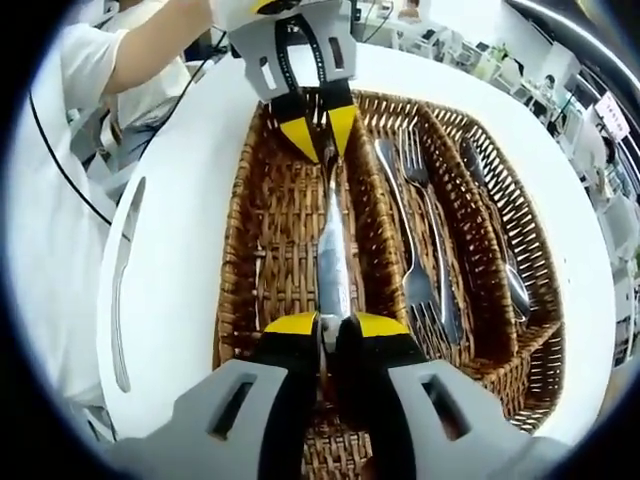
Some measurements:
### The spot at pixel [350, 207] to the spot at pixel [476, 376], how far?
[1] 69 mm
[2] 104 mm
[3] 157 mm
3

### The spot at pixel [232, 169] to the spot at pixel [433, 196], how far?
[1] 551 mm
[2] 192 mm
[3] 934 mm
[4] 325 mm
2

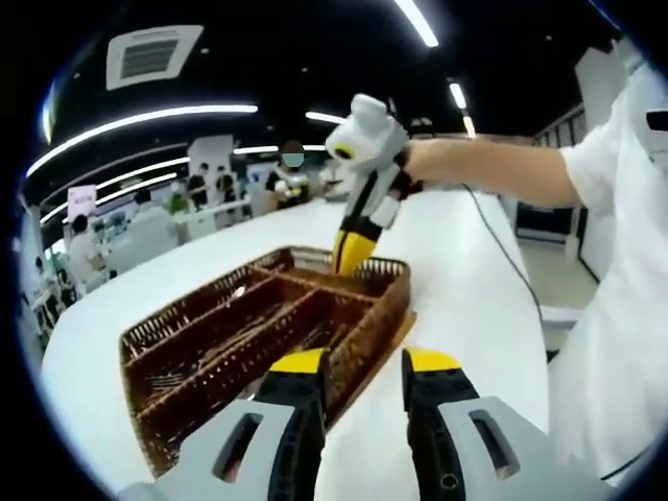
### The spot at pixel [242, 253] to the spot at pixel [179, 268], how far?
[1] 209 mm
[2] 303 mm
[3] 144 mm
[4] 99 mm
1

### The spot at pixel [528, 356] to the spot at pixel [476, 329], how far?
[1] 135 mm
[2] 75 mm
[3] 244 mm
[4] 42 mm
2

